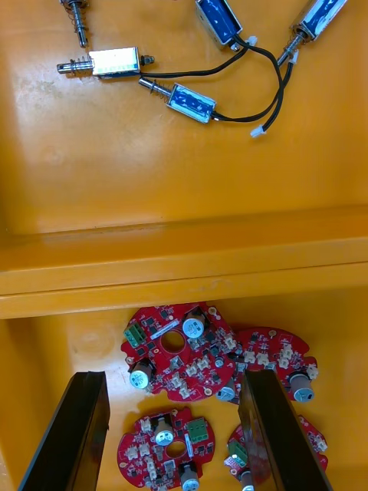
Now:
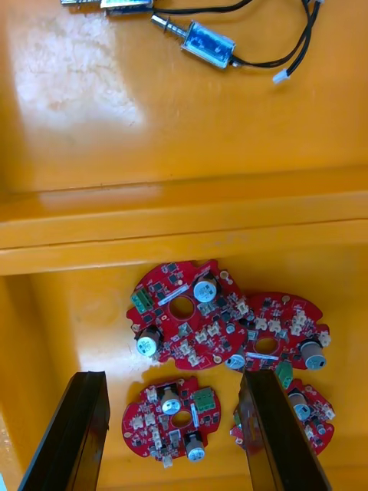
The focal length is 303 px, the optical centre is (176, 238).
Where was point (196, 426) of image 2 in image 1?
[191, 456]
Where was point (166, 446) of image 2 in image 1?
[161, 476]
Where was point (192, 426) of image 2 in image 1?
[186, 456]
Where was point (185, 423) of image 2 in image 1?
[179, 454]
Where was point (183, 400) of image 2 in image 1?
[177, 430]
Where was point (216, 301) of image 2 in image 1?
[205, 336]
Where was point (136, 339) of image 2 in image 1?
[130, 372]
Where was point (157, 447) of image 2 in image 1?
[152, 478]
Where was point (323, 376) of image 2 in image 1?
[314, 406]
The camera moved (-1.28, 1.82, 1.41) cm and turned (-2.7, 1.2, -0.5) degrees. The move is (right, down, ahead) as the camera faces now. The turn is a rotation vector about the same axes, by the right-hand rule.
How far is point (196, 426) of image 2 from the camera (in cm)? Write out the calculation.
Match in image 1: (191, 456)
Lens distortion: too large to triangulate
Estimated depth ≈ 27.7 cm
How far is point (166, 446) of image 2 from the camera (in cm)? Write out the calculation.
Match in image 1: (161, 476)
Lens distortion: too large to triangulate
Estimated depth ≈ 27.5 cm
